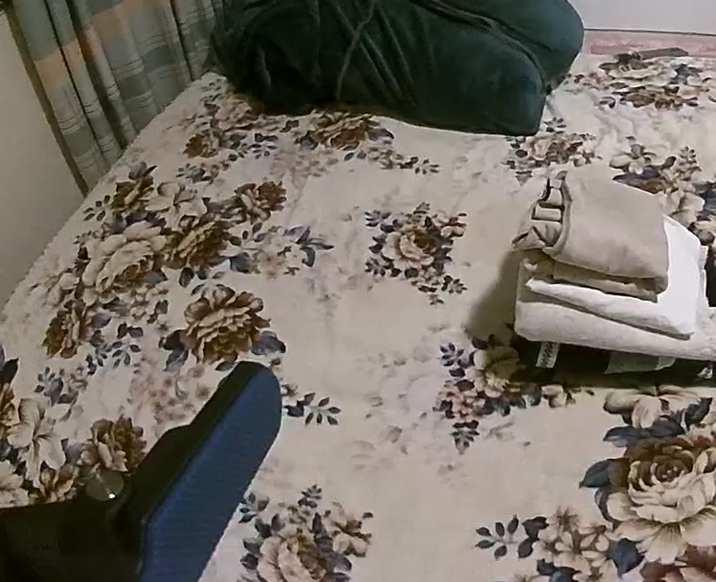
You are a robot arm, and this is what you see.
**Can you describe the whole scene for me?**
A bed is covered with a cream spread printed with brown and blue flowers, with a dark green bundle of fabric at the far side and a stack of folded cloth items on the right. A plaid curtain hangs at the upper left. Part of a black and blue gripper reaches in from the lower left.

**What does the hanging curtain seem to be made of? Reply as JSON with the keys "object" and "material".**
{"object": "curtain", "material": "woven fabric"}

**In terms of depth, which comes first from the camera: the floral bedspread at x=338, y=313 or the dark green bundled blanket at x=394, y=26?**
the floral bedspread

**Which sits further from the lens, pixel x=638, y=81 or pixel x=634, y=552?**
pixel x=638, y=81

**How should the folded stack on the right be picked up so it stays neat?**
Support it from underneath and lift it slowly, keeping it level so the layers don't slide apart.

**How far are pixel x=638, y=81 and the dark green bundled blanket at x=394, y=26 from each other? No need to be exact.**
approx. 65 centimetres

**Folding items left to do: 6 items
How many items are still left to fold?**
6 items

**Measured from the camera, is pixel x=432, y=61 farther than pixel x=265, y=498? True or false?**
true

